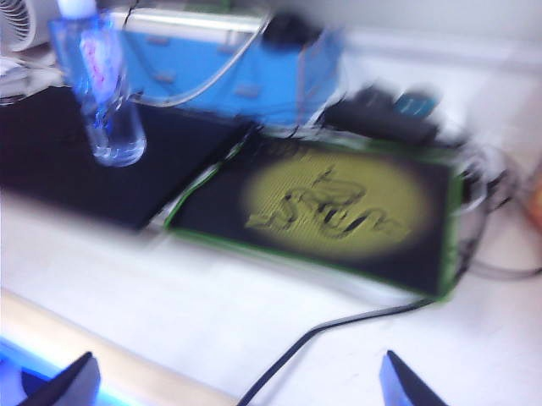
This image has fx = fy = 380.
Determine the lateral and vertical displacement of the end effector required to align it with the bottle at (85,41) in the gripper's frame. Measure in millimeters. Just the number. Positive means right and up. (-181, +19)
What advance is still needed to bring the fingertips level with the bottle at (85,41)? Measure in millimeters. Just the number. 332
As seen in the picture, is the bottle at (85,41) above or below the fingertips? above
